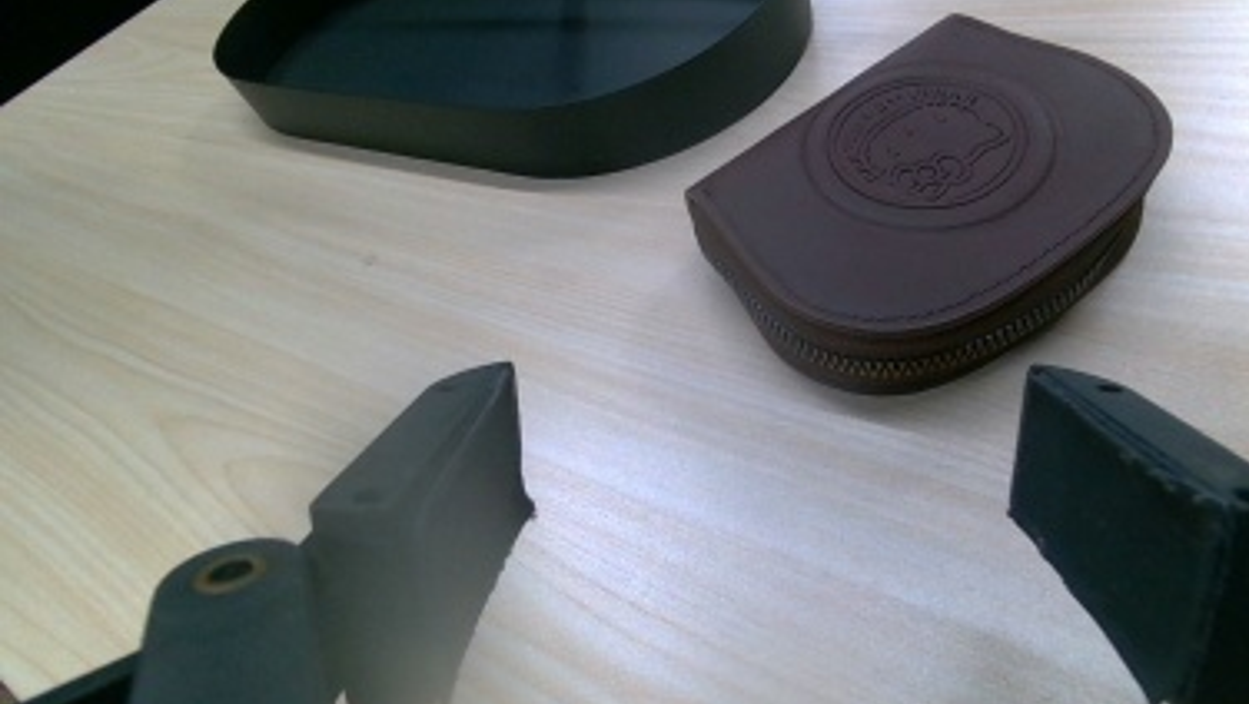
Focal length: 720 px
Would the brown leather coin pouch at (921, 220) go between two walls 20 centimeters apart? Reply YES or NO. YES
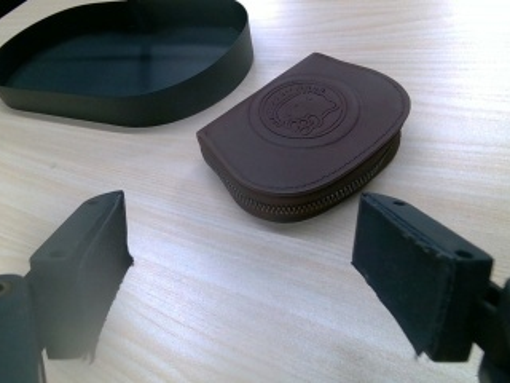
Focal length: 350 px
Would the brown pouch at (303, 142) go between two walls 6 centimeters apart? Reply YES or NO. NO
